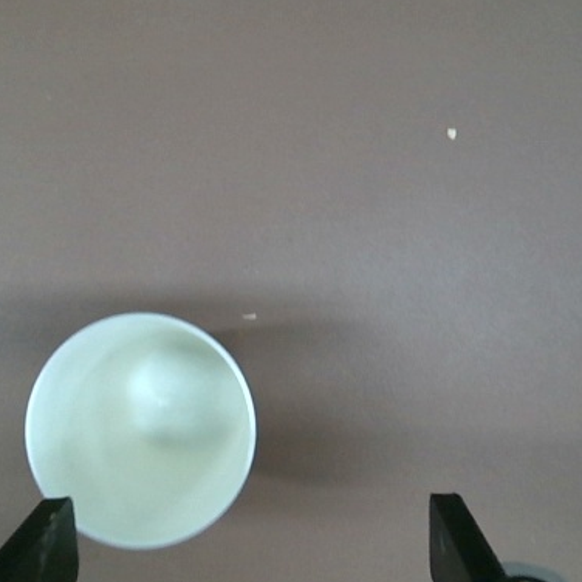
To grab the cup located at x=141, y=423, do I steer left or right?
Left
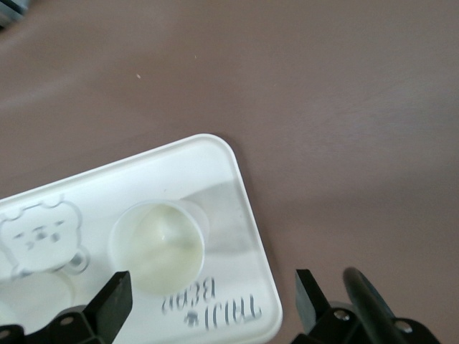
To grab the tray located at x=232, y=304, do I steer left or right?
Right
